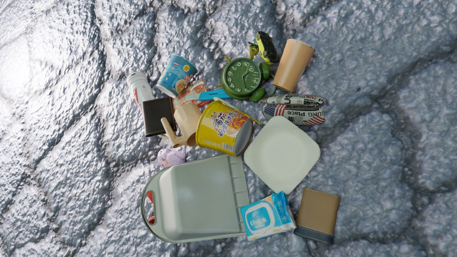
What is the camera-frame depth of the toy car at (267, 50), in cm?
91.9
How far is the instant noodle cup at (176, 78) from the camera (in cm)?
100.1
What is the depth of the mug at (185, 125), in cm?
94.9
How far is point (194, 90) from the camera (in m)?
1.01
